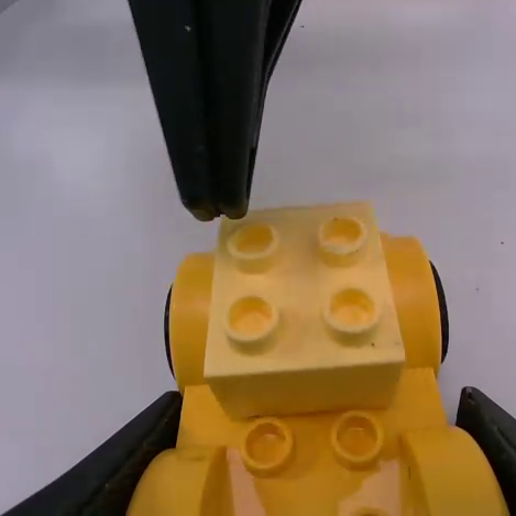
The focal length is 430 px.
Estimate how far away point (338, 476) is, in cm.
7.6
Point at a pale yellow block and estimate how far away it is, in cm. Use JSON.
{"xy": [303, 368], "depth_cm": 7.1}
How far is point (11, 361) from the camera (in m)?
0.121
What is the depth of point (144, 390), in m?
0.113
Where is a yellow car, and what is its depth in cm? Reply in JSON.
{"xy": [410, 396], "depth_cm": 8.6}
